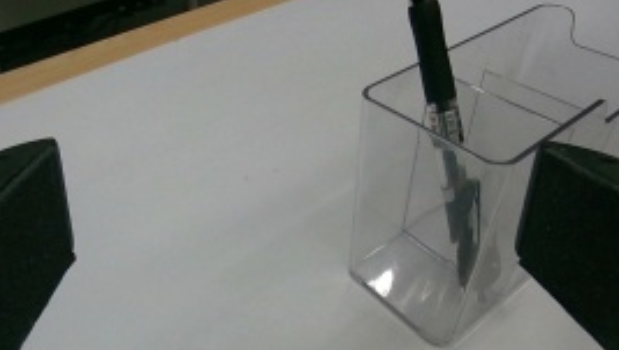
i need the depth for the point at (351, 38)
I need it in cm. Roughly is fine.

46 cm

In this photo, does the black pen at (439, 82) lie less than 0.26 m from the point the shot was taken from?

yes

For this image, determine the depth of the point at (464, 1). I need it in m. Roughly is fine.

0.52 m

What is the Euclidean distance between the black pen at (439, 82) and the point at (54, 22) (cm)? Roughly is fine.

227 cm

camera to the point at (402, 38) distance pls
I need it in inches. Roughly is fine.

18 in

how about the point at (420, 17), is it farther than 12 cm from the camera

yes

